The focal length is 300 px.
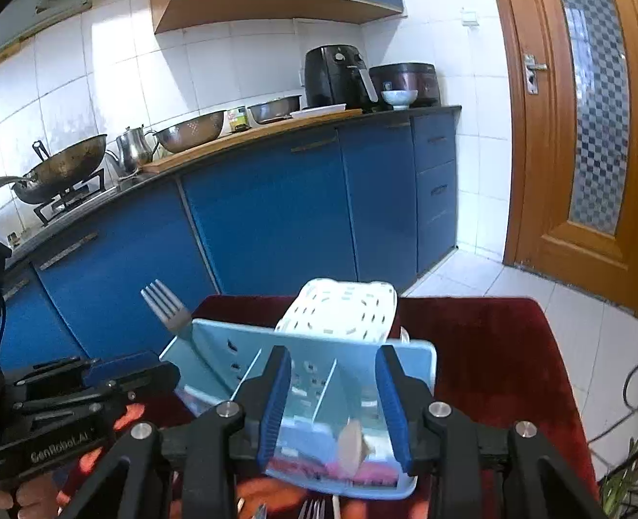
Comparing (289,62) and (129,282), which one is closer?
(129,282)

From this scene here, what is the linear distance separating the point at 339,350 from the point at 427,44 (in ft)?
5.05

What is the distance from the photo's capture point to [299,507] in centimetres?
19.3

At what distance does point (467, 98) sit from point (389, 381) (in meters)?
1.47

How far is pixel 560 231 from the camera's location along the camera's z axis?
1029mm

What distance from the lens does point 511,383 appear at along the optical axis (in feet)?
0.84

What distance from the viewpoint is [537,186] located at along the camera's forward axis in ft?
3.43

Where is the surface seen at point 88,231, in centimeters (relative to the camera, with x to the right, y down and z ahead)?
(-46.9, -6.5, 47.1)

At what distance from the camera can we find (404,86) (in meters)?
1.08

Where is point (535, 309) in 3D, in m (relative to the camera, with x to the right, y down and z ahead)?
(0.308, 0.067, 0.338)

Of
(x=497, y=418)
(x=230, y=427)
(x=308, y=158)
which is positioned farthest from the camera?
(x=308, y=158)

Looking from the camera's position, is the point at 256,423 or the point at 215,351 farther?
the point at 215,351

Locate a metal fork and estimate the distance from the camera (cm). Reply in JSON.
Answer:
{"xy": [166, 307], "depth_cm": 21.6}

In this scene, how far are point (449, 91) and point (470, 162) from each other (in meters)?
0.37

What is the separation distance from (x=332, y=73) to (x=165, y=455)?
1167 mm

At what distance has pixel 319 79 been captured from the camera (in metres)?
1.00

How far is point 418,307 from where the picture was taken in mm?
403

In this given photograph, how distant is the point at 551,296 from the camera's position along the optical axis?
3.485 feet
